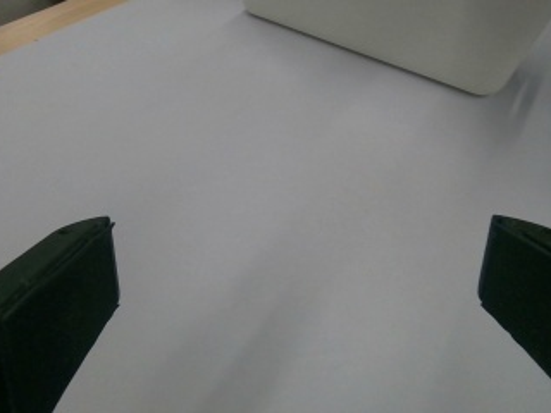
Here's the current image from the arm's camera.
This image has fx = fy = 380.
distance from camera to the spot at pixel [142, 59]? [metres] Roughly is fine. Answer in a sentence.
I'd say 0.33 m.

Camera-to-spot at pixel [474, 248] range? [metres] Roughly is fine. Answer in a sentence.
The spot at pixel [474, 248] sits about 0.23 m away.

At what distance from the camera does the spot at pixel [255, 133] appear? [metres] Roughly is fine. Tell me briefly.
0.28 m.

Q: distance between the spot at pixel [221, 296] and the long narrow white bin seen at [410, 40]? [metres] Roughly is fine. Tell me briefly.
~0.26 m

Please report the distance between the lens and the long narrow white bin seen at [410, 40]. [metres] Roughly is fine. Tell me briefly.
Roughly 0.32 m.

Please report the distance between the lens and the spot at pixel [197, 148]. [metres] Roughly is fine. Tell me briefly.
Around 0.27 m.

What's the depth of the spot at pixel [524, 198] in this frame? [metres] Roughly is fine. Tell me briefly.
About 0.25 m from the camera.

